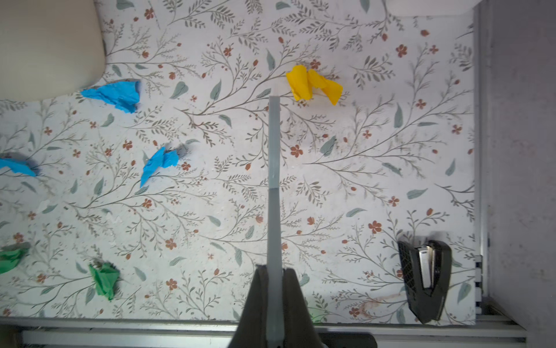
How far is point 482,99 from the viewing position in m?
0.306

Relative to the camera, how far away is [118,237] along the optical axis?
328 mm

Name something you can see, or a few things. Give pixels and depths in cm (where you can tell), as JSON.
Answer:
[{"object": "blue scraps", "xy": [114, 95], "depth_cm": 31.4}, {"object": "grey blade", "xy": [274, 180]}]

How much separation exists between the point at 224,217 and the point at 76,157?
0.272 meters

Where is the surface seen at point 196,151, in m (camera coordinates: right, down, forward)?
(-0.129, -0.027, 0.315)

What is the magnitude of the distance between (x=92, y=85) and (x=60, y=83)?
37mm

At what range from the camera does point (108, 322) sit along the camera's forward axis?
13.22 inches

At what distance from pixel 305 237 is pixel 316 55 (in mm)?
264

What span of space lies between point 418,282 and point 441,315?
54 millimetres

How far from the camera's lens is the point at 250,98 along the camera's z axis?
12.06 inches

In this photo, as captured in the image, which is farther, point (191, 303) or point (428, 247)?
point (191, 303)

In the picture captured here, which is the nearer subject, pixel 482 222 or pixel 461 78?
pixel 461 78

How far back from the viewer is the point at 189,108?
12.34 inches

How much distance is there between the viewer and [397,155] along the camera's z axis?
293mm

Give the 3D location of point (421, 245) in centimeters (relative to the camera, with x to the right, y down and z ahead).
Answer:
(22.0, 10.7, 29.3)

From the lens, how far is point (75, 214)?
1.090 ft

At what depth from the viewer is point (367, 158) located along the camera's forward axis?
29.6 cm
